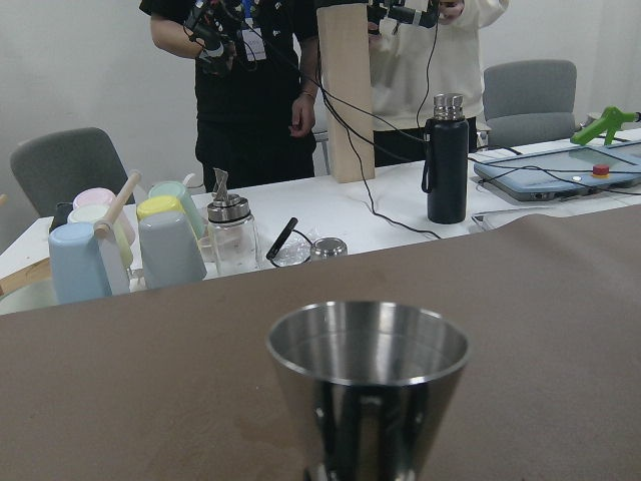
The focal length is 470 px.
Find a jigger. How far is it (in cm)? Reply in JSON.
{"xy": [355, 416], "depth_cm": 17.0}
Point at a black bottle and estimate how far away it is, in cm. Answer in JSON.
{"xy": [446, 130], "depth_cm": 78.8}
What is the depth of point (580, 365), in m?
0.344
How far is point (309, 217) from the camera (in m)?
0.952
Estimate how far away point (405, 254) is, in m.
0.535
